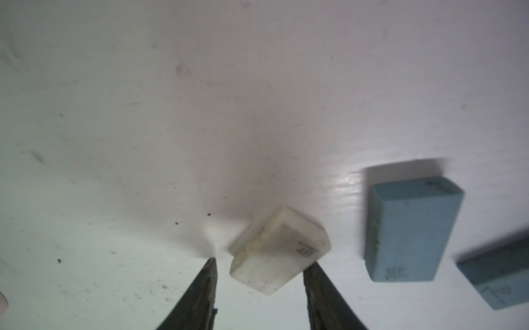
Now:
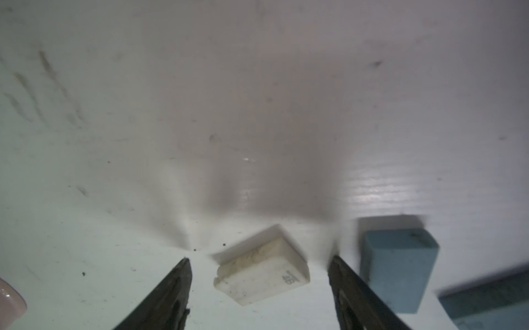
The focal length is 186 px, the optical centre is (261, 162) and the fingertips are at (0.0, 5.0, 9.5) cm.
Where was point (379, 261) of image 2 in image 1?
[390, 217]
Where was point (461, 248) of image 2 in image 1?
[486, 198]
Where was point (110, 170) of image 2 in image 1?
[65, 128]
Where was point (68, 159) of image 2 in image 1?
[14, 116]
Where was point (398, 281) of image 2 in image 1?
[414, 240]
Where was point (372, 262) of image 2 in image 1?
[382, 220]
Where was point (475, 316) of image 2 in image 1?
[502, 279]
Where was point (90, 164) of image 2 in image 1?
[41, 120]
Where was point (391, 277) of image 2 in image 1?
[405, 236]
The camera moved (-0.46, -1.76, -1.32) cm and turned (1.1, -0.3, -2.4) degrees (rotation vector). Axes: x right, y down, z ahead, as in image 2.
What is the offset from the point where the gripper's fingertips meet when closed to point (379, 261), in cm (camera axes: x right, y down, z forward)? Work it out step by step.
In image 1: (390, 217)
Lens distortion: small, but non-square pixels can throw off triangulation
Depth by eye ≈ 7.8 cm
Right of the camera ≈ 5.0 cm
Down from the camera ≈ 3.9 cm
Offset = (right, down, depth) - fingertips = (5.0, 3.9, 7.8) - (0.0, 5.0, 9.5) = (5.0, -1.1, -1.7) cm
Would closing now pinch that exact spot? maybe
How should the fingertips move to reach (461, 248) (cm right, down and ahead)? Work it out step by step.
In image 1: (486, 198)
Lens distortion: small
With the camera's turn undone = (486, 198) rotated by (-1.1, 0.3, 2.4) degrees = (488, 211)
Parallax in y = 211 - 248 = -37 px
Pixels from centre = 211 - 162 = 49 px
Depth = (focal length × move down - pixels from centre × move ahead) / parallax = (186 × (-1.76) - 49 × (-1.32)) / (-37) = (-327.36 - (-64.68)) / (-37) = -262.68 / (-37) = 7.1 cm
Right of the camera ≈ 7.6 cm
Down from the camera ≈ 3.1 cm
Offset = (right, down, depth) - fingertips = (7.6, 3.1, 7.1) - (0.0, 5.0, 9.5) = (7.6, -1.9, -2.4) cm
Would closing now pinch that exact spot? no
